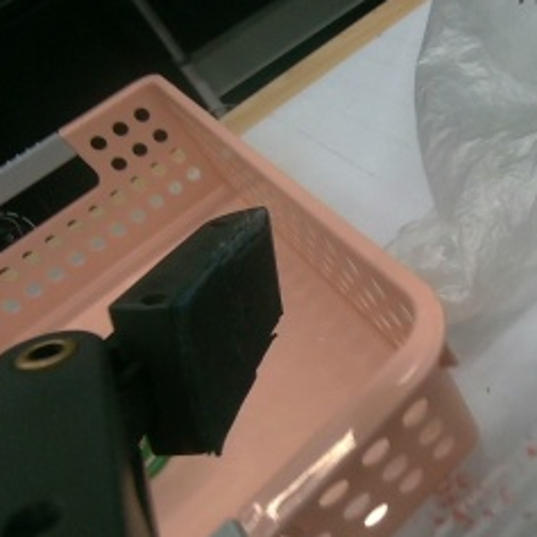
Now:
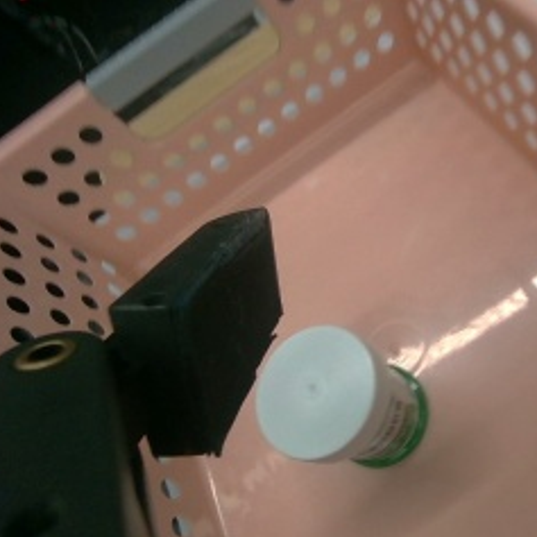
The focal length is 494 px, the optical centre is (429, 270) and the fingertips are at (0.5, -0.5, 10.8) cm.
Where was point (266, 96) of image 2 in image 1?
[93, 218]
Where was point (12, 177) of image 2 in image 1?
out of view
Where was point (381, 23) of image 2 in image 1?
[186, 160]
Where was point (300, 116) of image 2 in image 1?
[126, 233]
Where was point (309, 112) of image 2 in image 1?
[134, 229]
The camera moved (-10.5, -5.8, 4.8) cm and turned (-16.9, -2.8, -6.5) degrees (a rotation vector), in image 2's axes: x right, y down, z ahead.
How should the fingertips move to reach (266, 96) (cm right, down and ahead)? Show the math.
Same point in image 1: (93, 218)
Lens distortion: small
With the camera's turn undone = (93, 218) rotated by (16.9, 2.8, 6.5) degrees = (116, 26)
Shift in x = 116 - 266 = -150 px
Pixels from centre = 116 - 429 = -313 px
Depth = (focal length * move right - pixels from centre * move ahead) / shift = (494 * (-10.5) - (-313) * 4.8) / (-150) = (-5187 - (-1502.4)) / (-150) = -3684.6 / (-150) = 24.6 cm
Right of the camera: about -8.2 cm
Down from the camera: about -8.8 cm
From the fingertips = (right, down, depth) - fingertips = (-8.2, -8.8, 24.6) - (0.5, -0.5, 10.8) = (-8.7, -8.3, 13.8) cm
If I closed now, would that point be between the fingertips? no
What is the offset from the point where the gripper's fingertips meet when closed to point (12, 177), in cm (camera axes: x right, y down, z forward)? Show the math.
Same point in image 1: out of view, so can't triangulate
Depth by eye: about 20.7 cm
Right of the camera: about -17.7 cm
Down from the camera: about -3.9 cm
From the fingertips = (right, down, depth) - fingertips = (-17.7, -3.9, 20.7) - (0.5, -0.5, 10.8) = (-18.2, -3.4, 9.9) cm
If I closed now, would that point be between the fingertips? no
